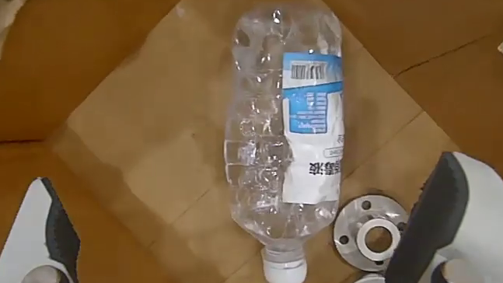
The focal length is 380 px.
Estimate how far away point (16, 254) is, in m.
0.090
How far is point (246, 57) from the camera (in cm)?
23.3
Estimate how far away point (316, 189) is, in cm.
23.1
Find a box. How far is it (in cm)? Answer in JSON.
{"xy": [99, 86], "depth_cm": 28.1}
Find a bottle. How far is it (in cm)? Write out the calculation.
Location: (283, 148)
Edges: (224, 146), (343, 146)
Size in the image = 343 - 224 = 119 px
Physical size ≈ 7.8 cm
Depth = focal length · physical size / size in the image = 380 · 7.8 / 119 = 24.9 cm
